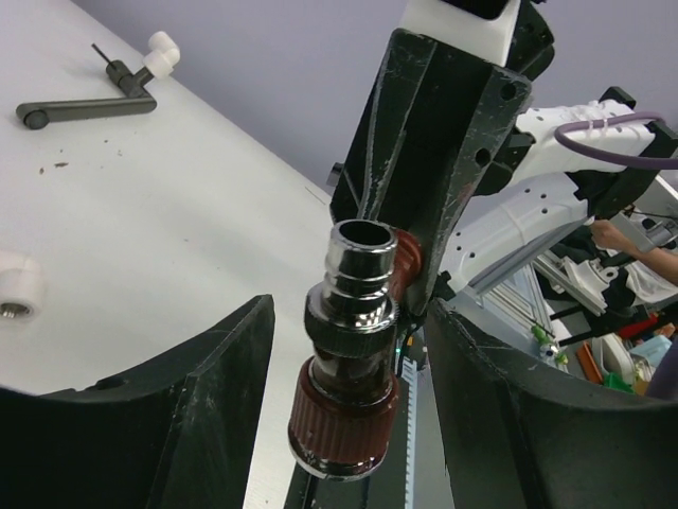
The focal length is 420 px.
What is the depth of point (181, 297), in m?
0.46
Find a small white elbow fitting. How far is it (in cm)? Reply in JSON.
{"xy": [22, 280], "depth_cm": 33.9}
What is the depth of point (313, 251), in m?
0.67
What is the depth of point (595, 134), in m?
0.39
